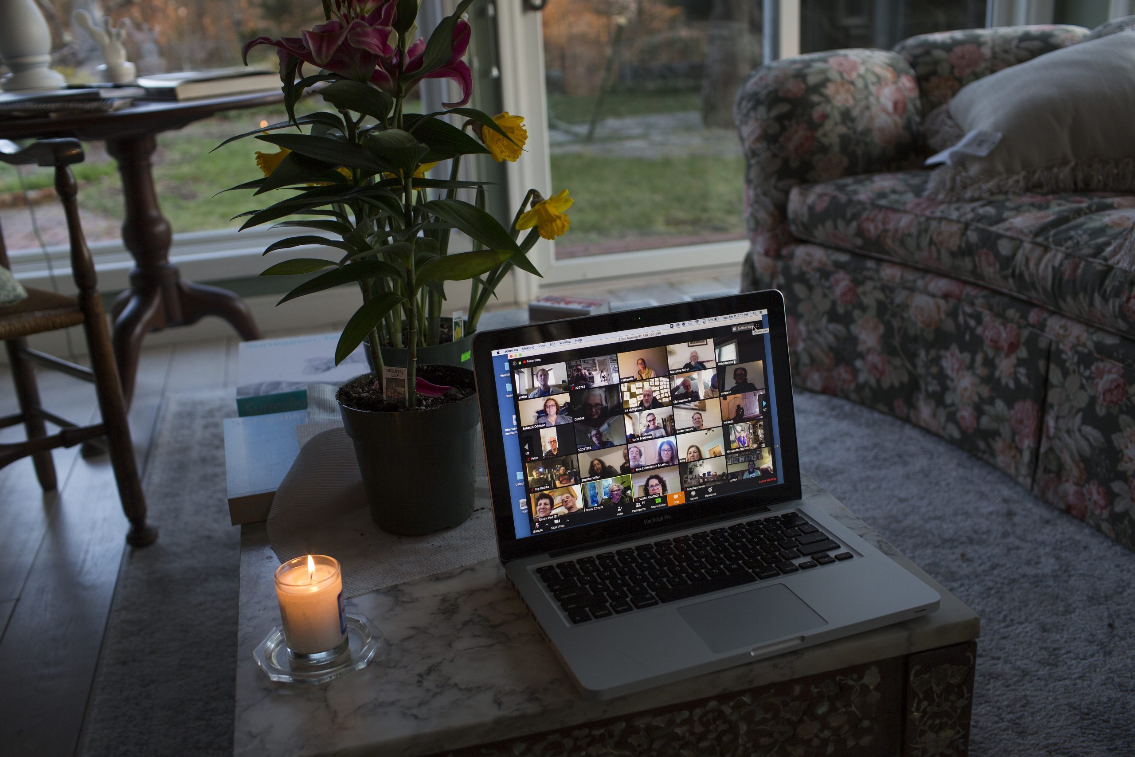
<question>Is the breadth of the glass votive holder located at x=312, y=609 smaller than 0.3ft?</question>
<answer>Yes</answer>
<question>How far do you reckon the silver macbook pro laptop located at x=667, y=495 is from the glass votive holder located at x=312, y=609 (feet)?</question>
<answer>1ft</answer>
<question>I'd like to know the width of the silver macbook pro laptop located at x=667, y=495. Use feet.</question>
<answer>1ft</answer>
